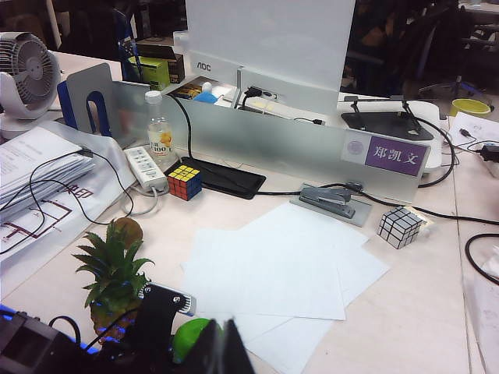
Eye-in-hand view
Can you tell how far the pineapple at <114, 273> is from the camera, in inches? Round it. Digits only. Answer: 18
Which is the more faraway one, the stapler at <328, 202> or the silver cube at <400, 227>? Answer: stapler
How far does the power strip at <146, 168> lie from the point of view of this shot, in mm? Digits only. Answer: 911
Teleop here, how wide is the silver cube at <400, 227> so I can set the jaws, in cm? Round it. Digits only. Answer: 9
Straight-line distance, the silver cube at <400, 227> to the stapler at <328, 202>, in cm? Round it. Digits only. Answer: 18
